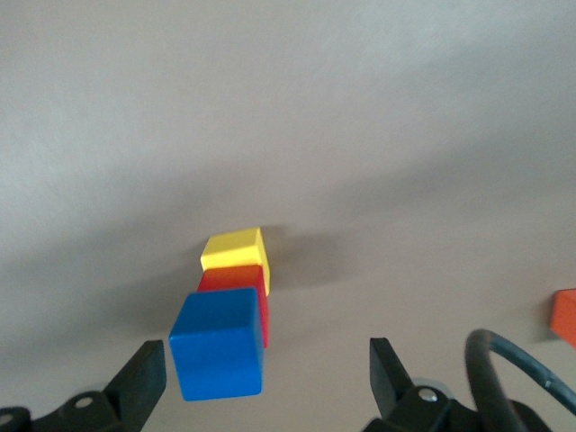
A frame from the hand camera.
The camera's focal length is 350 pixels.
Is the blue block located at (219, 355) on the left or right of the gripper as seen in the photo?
left
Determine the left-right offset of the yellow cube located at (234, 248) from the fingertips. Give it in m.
0.034 m to the left
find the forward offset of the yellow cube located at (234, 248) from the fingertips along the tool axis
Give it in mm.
approximately 130 mm
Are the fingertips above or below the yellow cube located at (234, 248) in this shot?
below
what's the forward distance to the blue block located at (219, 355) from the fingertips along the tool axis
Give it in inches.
approximately 1.6 in
